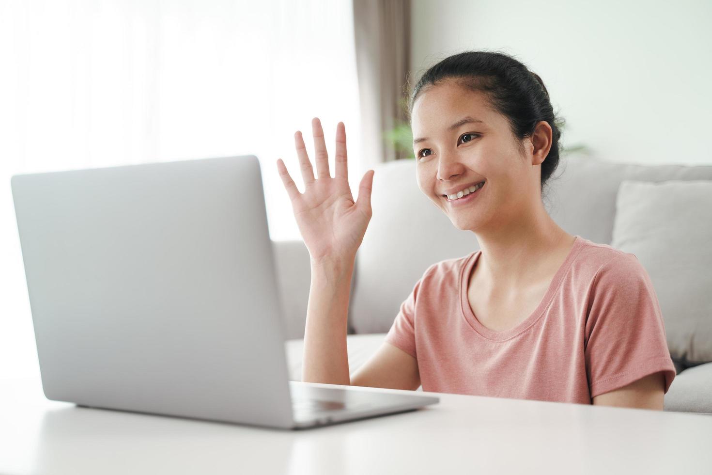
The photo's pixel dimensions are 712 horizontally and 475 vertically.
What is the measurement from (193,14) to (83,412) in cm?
281

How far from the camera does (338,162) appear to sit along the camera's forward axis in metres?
1.14

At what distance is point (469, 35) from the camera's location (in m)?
4.23

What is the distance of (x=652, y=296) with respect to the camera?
1045 mm

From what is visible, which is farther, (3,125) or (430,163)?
(3,125)

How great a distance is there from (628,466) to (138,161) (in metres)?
2.76

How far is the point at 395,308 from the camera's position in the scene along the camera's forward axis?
237cm

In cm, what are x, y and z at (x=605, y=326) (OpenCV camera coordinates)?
(37, 13, 102)

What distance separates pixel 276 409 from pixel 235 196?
0.17 metres

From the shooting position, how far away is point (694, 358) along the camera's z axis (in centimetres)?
175

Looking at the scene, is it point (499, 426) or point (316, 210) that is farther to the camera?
point (316, 210)

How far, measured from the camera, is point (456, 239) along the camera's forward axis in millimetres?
2244

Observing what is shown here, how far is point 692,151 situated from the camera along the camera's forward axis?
342 centimetres

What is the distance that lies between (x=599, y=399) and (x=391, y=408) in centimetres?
52

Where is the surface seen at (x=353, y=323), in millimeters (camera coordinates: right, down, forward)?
(-8, 310, 2500)

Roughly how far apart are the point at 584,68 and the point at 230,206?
3.61 meters

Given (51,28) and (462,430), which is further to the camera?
(51,28)

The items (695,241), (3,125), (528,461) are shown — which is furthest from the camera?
(3,125)

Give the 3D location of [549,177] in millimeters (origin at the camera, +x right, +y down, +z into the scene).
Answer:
(392, -122, 1396)

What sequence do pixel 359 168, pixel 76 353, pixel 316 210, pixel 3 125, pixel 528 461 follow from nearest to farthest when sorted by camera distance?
1. pixel 528 461
2. pixel 76 353
3. pixel 316 210
4. pixel 3 125
5. pixel 359 168

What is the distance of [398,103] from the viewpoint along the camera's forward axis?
4.36 metres

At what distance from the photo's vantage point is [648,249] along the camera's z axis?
1870mm

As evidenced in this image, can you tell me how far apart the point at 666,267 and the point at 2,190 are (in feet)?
7.21
